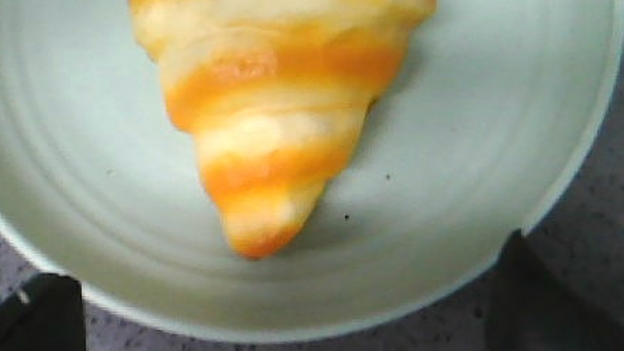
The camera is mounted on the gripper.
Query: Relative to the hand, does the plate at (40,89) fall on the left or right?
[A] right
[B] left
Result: [B]
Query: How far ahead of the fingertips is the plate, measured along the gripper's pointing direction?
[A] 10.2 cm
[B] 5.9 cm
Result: [A]
